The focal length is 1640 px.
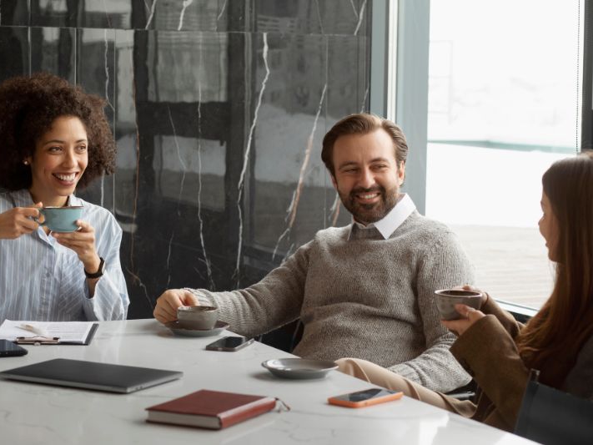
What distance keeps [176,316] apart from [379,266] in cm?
78

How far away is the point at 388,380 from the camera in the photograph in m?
4.34

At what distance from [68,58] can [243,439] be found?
4.30 m

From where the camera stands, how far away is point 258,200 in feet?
24.9

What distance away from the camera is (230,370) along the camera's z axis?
368 centimetres

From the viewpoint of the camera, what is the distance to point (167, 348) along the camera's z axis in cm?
408

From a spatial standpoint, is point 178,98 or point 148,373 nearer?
point 148,373

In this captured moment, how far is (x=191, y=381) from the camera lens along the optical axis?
348 centimetres

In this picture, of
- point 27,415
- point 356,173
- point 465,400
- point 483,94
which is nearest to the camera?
point 27,415

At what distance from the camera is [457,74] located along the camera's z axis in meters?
7.29

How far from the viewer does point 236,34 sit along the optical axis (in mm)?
7343

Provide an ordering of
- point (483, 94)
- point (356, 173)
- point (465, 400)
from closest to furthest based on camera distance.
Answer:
point (465, 400), point (356, 173), point (483, 94)

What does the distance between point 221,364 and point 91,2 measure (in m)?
3.42

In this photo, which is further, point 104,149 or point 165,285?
point 165,285

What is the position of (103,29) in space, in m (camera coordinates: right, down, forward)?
(-0.82, -0.82, 6.93)

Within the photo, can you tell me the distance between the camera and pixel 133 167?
7.13 m

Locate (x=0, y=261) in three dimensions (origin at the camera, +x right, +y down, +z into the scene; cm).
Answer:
(-95, 13, 526)

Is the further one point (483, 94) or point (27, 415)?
point (483, 94)

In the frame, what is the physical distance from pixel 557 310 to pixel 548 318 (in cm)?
9

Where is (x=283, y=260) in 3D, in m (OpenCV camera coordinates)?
(-0.06, 0.18, 7.77)

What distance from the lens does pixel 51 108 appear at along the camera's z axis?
18.1ft

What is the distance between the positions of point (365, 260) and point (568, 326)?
66.0 inches

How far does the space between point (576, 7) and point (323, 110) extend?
2.15m
